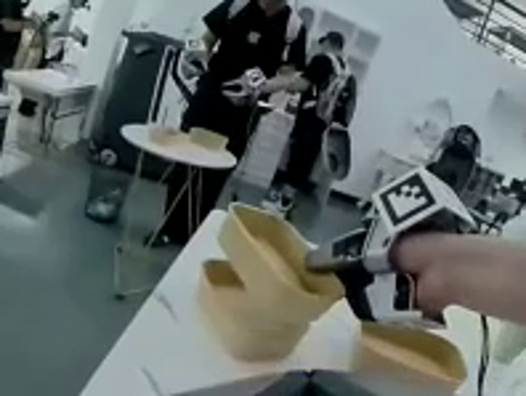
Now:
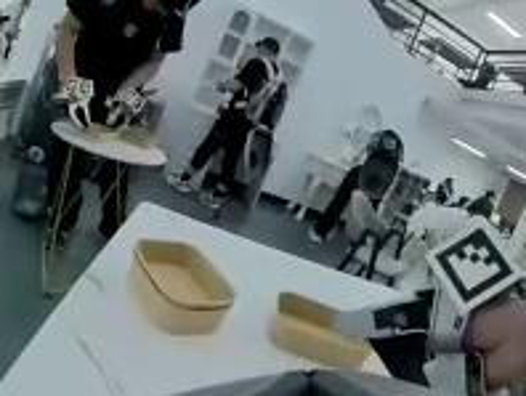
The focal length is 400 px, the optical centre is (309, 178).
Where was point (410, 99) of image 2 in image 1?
[482, 91]
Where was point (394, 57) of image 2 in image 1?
[463, 47]
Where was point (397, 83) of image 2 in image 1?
[467, 75]
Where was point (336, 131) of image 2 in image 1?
[405, 126]
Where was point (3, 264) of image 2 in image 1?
[79, 266]
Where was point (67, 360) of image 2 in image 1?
[134, 392]
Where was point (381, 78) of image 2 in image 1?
[450, 70]
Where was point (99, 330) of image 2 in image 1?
[169, 357]
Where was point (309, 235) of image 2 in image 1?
hidden
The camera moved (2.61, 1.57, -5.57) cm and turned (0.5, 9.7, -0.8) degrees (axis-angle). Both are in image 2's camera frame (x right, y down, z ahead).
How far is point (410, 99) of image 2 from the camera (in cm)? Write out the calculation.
Same point in image 1: (482, 91)
Lens distortion: too large to triangulate
Depth by eye ≈ 504.1 cm
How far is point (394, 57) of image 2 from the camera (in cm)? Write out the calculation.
Same point in image 1: (463, 47)
Lens distortion: too large to triangulate
Depth by eye ≈ 479.1 cm
